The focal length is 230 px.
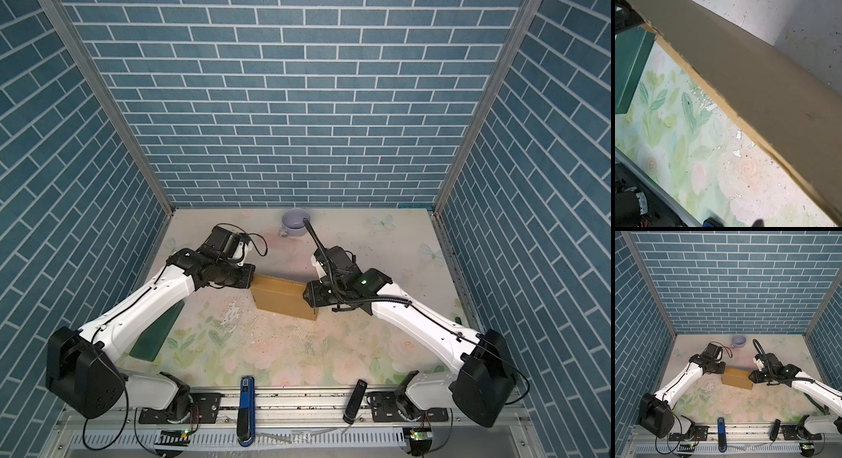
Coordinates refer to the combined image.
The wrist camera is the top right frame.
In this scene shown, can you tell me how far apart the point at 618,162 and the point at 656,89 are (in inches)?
6.71

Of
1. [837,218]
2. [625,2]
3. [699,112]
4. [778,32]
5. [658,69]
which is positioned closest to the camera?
[837,218]

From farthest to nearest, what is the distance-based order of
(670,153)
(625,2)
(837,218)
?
(670,153)
(625,2)
(837,218)

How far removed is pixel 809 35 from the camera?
0.869 feet

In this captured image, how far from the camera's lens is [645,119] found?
0.50m

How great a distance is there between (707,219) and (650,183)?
154 millimetres

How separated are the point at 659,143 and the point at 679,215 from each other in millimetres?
122

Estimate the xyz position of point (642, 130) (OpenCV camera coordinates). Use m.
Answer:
(-0.146, 0.027, 0.510)

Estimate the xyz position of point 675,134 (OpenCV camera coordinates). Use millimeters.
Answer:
(-80, 32, 443)

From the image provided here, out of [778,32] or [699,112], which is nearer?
[778,32]

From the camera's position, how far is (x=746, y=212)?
1.084 ft

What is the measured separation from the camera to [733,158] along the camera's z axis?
35.0 cm

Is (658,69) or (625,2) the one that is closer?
(625,2)

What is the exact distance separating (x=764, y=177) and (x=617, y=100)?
0.34 metres

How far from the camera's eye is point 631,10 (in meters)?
0.19

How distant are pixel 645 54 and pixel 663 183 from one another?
22.2 cm

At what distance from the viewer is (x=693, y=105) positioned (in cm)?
41.3

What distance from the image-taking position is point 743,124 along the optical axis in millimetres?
104

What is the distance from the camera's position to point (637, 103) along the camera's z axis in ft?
1.72

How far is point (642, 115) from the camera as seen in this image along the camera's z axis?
0.51 metres

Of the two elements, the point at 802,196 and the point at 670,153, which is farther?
the point at 670,153

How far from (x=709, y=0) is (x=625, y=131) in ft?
0.99

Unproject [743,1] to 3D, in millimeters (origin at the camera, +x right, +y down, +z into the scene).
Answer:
(23, -155, 343)
